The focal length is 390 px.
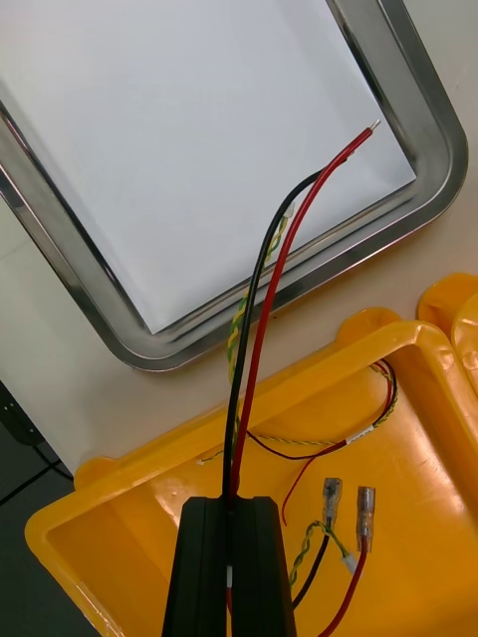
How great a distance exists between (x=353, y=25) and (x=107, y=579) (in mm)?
417

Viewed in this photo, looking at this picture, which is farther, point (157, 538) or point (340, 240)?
point (157, 538)

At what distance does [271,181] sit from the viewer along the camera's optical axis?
26.4cm

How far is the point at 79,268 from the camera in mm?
262

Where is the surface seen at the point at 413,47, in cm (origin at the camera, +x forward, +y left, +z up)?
(21.6, -10.2, 15.1)

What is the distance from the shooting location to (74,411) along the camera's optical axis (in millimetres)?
319

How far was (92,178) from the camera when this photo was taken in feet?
0.89

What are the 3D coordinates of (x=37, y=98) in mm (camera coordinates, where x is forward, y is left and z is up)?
(260, 129, 147)

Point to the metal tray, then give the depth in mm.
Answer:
(438, 180), 236 mm

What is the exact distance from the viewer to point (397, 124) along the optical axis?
0.820 ft

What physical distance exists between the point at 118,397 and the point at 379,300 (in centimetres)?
21.4

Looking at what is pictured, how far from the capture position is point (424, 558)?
1.079 feet

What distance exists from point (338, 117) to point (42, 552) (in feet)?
1.16

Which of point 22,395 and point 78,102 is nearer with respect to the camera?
point 78,102

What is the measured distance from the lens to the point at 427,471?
31.0 cm

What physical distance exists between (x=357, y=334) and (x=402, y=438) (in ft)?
0.32

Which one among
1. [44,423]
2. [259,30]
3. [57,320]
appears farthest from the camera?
[44,423]

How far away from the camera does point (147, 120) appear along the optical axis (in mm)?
258
